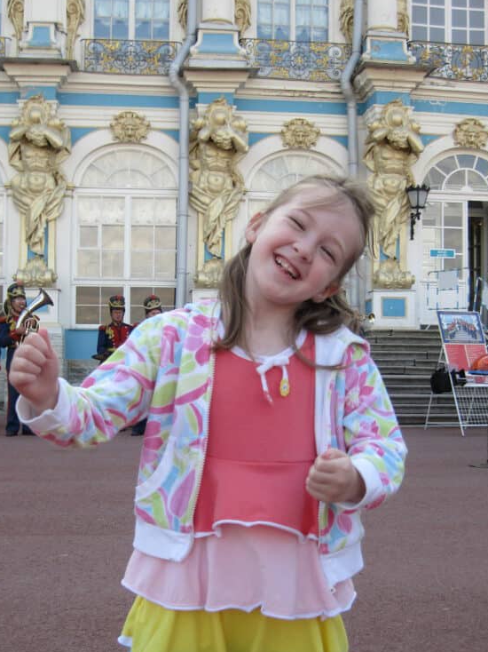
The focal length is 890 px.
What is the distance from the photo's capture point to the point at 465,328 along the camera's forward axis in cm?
1431

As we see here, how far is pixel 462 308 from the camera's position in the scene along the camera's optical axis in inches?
759

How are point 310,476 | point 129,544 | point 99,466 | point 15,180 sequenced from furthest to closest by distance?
point 15,180
point 99,466
point 129,544
point 310,476

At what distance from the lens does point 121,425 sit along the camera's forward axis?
1785 millimetres

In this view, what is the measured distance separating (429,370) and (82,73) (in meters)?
9.31

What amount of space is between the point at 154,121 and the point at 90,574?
1524 centimetres

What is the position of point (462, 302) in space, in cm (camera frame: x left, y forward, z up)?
(-476, 1939, 51)

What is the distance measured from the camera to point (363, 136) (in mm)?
18904

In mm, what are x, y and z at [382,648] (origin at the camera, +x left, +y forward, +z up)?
(-548, 3444, -1268)

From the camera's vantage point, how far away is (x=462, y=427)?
42.1 ft

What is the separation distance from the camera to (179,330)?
1862 millimetres

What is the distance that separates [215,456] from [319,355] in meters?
0.30

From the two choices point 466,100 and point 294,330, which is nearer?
point 294,330

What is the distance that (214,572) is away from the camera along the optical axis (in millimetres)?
1705

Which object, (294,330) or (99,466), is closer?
(294,330)

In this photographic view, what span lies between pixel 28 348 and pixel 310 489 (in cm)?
57

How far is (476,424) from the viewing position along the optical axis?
13363mm

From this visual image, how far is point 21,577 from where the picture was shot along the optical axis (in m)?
4.46

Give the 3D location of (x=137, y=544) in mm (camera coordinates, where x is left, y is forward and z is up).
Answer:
(215, 1780, -441)

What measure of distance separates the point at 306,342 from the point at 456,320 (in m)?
13.0

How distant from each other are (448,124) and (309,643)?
18.7m

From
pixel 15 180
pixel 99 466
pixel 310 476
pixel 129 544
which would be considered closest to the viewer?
pixel 310 476

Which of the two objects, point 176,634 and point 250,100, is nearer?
point 176,634
